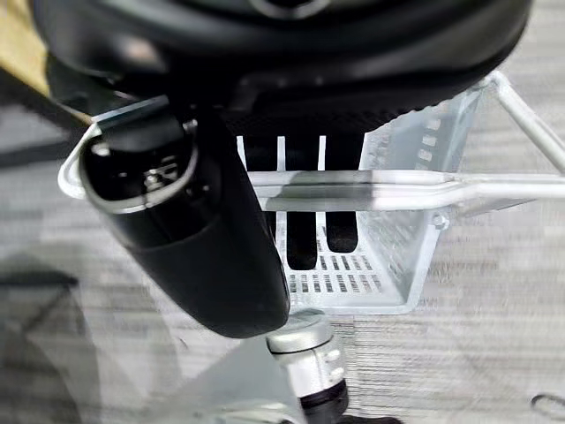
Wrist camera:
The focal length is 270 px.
| the spot at pixel column 396, row 89 range from camera | 2.2 in |
| depth at the spot at pixel column 495, row 352 | 21.9 in |
| closer to viewer the spot at pixel column 535, row 303 vs the spot at pixel column 319, row 104 | The spot at pixel column 319, row 104 |
| estimated depth of the spot at pixel column 489, row 282 | 22.9 in |
| the spot at pixel column 254, row 374 depth from viewpoint | 10.5 in |
| the spot at pixel column 425, row 325 depth value | 23.4 in |
